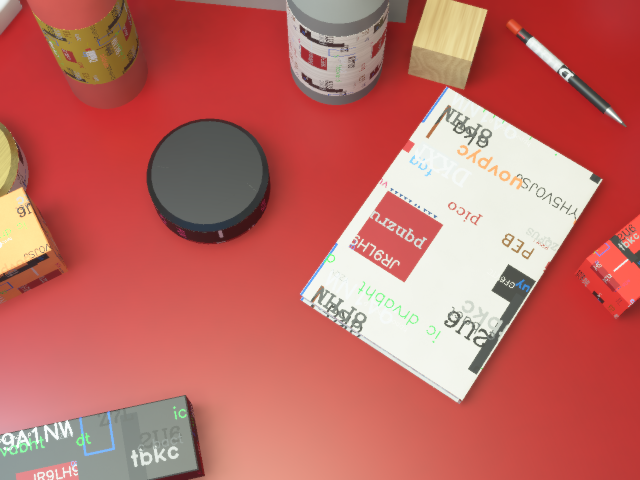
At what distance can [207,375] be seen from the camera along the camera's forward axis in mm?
714

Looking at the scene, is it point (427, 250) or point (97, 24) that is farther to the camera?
point (427, 250)

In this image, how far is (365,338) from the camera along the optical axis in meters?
0.720

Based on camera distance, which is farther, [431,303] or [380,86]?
[380,86]

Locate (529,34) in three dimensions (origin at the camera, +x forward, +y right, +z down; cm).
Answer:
(78.8, 15.8, -15.5)

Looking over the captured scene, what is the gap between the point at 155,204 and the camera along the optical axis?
72.0 cm

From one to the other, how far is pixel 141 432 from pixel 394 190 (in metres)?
0.241

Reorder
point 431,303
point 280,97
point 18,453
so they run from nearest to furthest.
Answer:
point 18,453, point 431,303, point 280,97

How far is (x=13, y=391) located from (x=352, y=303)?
238mm

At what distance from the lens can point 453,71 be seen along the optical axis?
76.2 cm

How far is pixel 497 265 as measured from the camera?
72.2 centimetres

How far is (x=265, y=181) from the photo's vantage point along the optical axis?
28.51 inches

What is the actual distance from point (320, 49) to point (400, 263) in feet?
0.511

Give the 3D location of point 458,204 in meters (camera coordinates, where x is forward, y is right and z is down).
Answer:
(0.737, 0.098, -0.025)

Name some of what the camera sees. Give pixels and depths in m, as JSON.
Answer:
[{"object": "cube", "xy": [446, 42], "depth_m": 0.746}, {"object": "can", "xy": [209, 181], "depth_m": 0.721}]

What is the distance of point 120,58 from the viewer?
0.724 m

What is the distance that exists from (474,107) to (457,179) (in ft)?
0.191

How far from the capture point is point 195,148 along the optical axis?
72.9 centimetres
